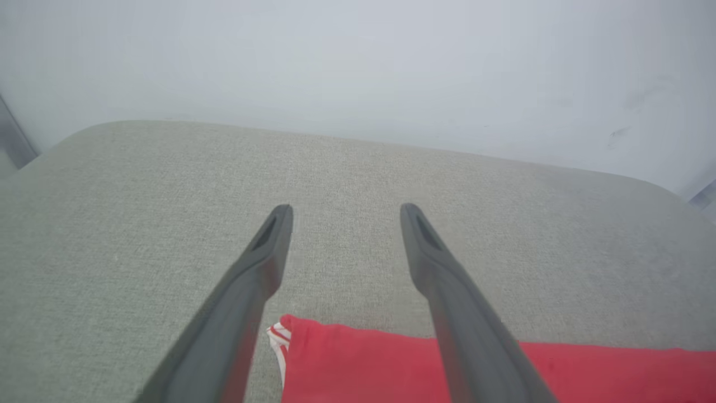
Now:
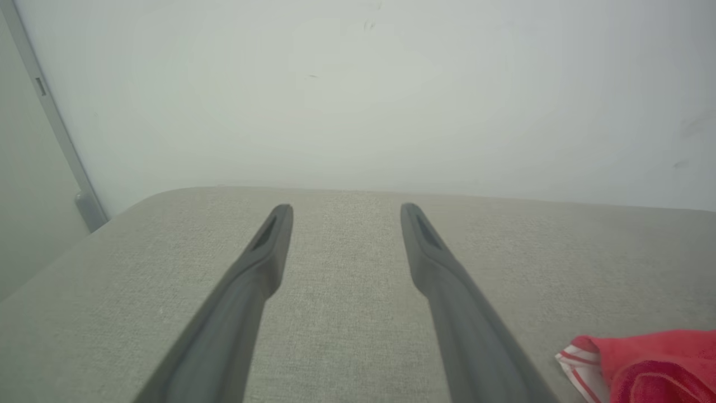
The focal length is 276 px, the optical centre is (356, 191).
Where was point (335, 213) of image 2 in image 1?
[300, 159]
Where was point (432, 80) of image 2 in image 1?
[408, 21]
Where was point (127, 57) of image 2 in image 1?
out of view
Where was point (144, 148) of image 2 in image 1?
[71, 68]
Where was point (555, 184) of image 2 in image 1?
[508, 142]
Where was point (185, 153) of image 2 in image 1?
[122, 78]
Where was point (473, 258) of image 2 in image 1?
[432, 210]
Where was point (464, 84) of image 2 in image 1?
[440, 29]
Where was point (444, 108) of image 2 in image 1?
[417, 54]
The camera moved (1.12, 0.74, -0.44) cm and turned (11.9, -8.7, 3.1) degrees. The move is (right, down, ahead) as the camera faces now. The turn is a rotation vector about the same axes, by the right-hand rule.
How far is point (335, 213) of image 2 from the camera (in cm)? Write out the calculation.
Match in image 1: (300, 159)
Lens distortion: small
With the camera's turn undone = (300, 159) rotated by (-11.9, 8.7, -3.1) degrees = (343, 219)
Parallax in x = 343 - 335 = 8 px, too small to triangulate
Depth by eye: about 39.6 cm
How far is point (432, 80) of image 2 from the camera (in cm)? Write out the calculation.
Match in image 1: (408, 21)
Lens distortion: small
With the camera's turn undone = (408, 21) rotated by (-11.9, 8.7, -3.1) degrees = (438, 84)
Parallax in x = 438 - 432 = 6 px, too small to triangulate
Depth by eye: about 54.3 cm
